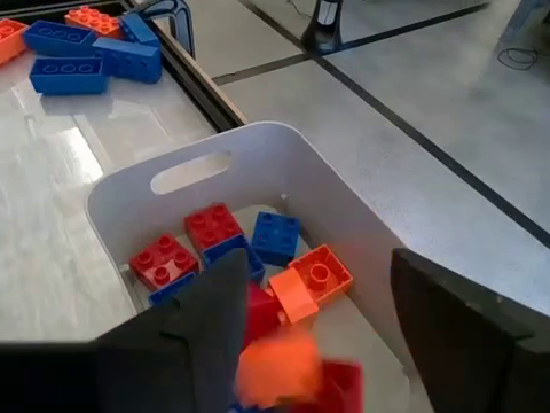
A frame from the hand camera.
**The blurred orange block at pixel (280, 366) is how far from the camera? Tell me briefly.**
The camera is 17.4 centimetres from the blurred orange block at pixel (280, 366).

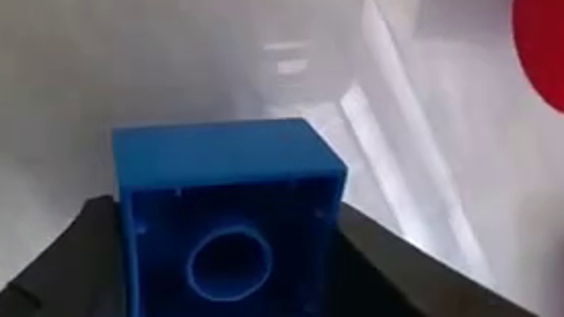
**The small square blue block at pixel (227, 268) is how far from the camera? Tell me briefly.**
The camera is 10.2 centimetres from the small square blue block at pixel (227, 268).

